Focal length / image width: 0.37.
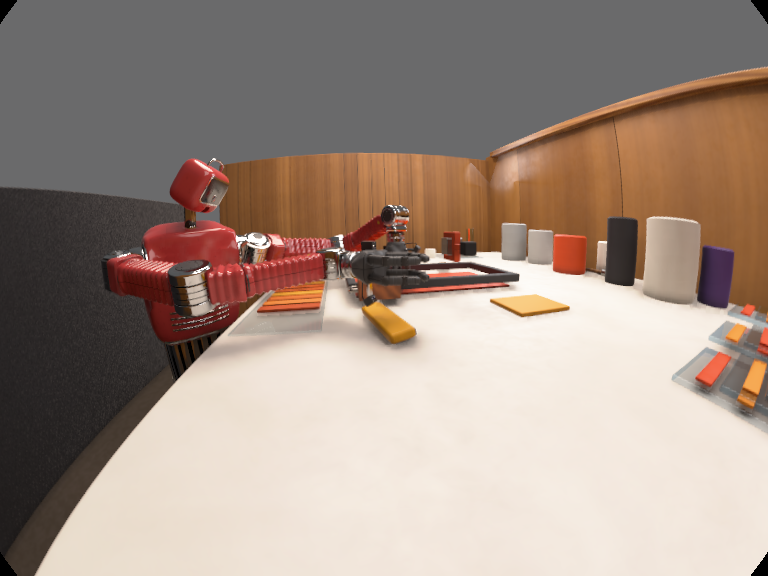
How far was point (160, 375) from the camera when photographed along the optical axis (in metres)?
1.67

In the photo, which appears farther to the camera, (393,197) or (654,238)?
(393,197)

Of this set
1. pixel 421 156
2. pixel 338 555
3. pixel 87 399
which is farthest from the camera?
pixel 421 156

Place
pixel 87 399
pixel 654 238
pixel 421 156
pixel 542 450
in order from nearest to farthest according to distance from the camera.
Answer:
pixel 542 450
pixel 654 238
pixel 87 399
pixel 421 156

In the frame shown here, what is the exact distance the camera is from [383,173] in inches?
107.77

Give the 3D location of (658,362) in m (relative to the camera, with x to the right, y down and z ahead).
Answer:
(0.489, 0.133, 0.317)

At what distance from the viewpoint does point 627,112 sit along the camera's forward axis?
1.04m

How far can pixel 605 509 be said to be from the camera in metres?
0.13

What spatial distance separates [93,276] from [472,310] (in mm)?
2039

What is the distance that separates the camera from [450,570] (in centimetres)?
11.5

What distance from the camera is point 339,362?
1.474 feet

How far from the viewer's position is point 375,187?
9.034 feet

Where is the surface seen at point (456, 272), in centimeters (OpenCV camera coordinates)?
(34.2, -7.3, 129.5)

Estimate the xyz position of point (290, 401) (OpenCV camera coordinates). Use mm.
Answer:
(-122, 149, 334)

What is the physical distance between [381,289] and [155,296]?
23.01 inches

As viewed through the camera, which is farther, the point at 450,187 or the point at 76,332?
the point at 450,187

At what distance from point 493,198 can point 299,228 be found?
2148mm

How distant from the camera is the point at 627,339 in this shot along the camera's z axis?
1.408ft

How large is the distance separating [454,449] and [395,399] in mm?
114

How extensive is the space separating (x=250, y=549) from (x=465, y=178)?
326.5 centimetres

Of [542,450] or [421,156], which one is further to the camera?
[421,156]

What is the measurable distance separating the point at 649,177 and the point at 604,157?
0.40 metres

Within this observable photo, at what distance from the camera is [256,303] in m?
0.85
